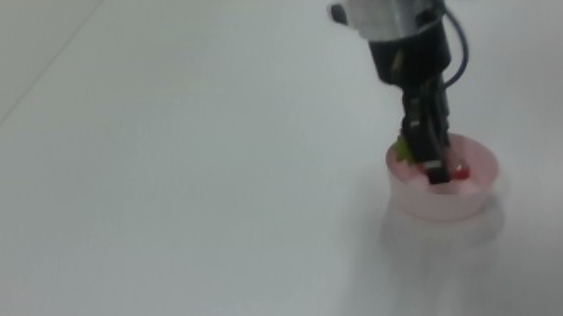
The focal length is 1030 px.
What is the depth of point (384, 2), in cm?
97.8
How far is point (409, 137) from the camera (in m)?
1.023
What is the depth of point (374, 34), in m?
1.005
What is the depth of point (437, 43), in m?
1.007
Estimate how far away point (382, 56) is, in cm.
102.2
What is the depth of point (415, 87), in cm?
102.1
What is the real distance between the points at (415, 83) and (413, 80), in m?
0.004
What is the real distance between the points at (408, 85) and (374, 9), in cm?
8.9
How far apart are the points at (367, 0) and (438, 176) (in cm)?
21.2
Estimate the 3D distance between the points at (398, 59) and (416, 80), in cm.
2.8
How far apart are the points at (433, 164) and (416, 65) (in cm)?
12.0
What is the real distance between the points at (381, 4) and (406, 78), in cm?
8.5
